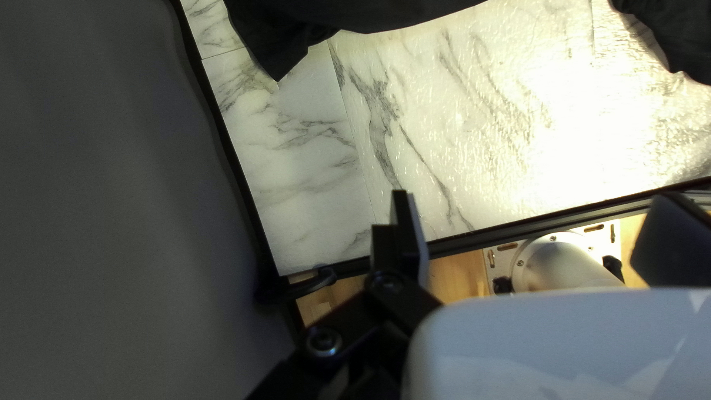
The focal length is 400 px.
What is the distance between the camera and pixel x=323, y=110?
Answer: 514 millimetres
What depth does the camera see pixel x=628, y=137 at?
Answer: 516 millimetres
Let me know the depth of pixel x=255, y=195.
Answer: 553 millimetres
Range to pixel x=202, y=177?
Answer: 477 millimetres
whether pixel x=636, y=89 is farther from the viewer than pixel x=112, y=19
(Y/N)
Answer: Y
